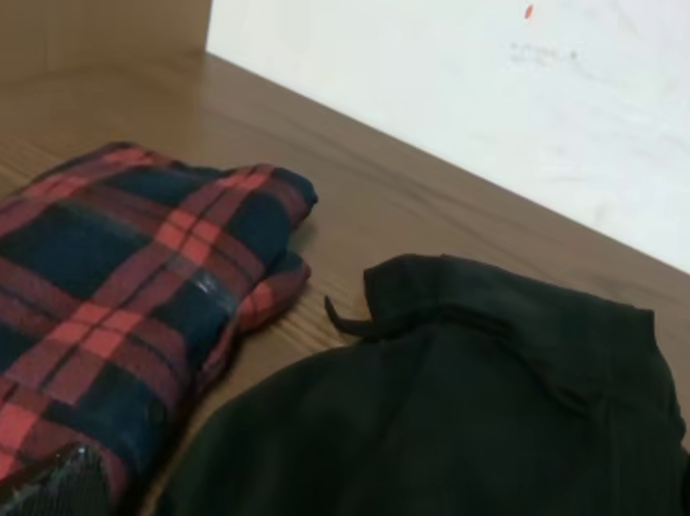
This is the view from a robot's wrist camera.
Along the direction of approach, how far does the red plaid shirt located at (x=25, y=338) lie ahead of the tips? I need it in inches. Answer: About 5 inches
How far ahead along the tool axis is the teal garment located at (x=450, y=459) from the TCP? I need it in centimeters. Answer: About 12 centimeters
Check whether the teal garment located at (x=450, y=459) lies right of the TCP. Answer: Yes
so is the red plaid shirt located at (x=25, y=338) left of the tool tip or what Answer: Yes
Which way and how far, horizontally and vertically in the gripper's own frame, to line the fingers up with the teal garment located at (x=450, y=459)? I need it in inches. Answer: 1 inch to the right / 4 inches down
